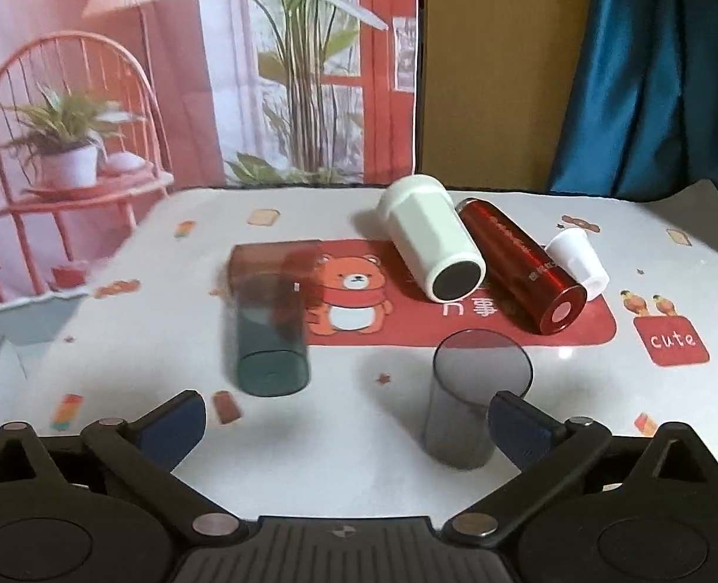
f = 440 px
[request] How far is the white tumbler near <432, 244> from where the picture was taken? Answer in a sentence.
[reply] In camera coordinates, the white tumbler near <432, 244> has a depth of 437 mm.
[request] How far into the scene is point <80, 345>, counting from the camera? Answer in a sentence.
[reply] From where the picture was taken, point <80, 345> is about 411 mm away.
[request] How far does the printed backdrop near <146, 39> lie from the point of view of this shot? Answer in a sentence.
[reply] From the lens, the printed backdrop near <146, 39> is about 629 mm away.
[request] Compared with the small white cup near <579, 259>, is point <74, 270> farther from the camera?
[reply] yes
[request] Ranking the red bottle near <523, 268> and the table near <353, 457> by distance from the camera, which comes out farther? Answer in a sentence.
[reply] Comparing how far the red bottle near <523, 268> and the table near <353, 457> are from the camera, the farther is the red bottle.
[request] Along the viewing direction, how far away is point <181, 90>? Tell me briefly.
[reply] The camera's distance to point <181, 90> comes out to 711 mm.
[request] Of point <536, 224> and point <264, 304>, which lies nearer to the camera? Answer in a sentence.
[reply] Checking point <536, 224> against point <264, 304>, the one with less depth is point <264, 304>.
